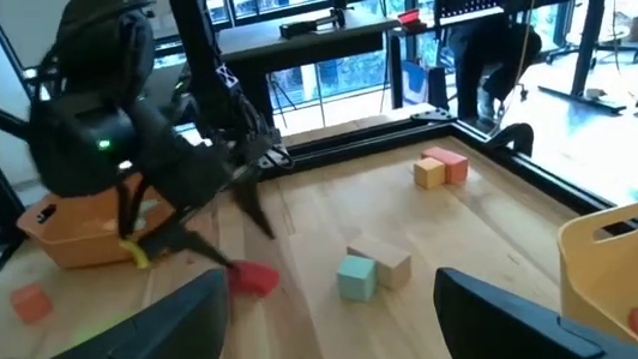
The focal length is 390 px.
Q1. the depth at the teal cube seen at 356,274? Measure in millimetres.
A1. It's 367 millimetres away.

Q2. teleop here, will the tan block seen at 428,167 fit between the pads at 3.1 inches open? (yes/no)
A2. yes

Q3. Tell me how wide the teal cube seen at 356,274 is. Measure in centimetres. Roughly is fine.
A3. That'd be about 4 centimetres.

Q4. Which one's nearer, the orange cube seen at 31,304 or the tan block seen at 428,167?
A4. The orange cube is closer to the camera.

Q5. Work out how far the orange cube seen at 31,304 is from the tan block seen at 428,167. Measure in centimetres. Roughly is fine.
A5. Roughly 51 centimetres.

